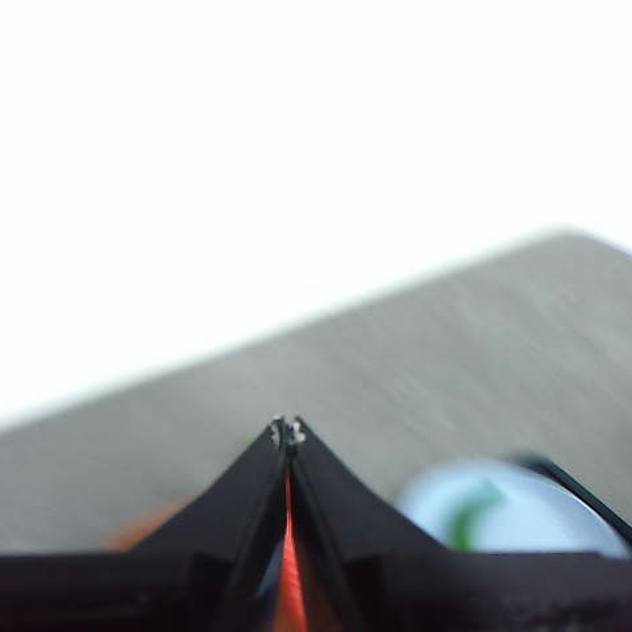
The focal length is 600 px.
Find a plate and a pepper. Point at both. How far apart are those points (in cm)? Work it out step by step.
Plate: at (514, 514), depth ≈ 60.1 cm
Pepper: at (472, 514), depth ≈ 60.2 cm
Gap in the image plane ≈ 4.2 cm
Depth gap = 60.2 − 60.1 = 0.1 cm
Total distance = √(gap in the image plane² + depth gap²) = √(4.2² + 0.1²) = 4.2 cm
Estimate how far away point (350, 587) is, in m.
0.07
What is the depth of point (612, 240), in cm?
109.8
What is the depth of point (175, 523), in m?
0.09
